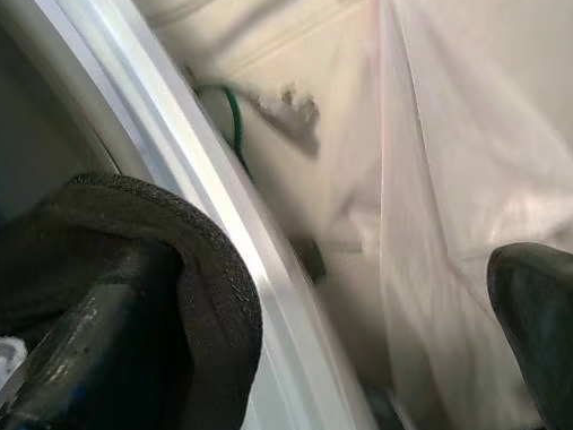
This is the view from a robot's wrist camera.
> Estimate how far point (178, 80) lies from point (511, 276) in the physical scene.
Close to 21.2cm.
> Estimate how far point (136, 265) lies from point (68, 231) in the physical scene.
Close to 3.2cm.
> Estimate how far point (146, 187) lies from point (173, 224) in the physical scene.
Close to 1.4cm.
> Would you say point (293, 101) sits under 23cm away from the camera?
no
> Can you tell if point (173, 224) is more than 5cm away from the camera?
yes
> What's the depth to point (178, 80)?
Maybe 25.1cm.
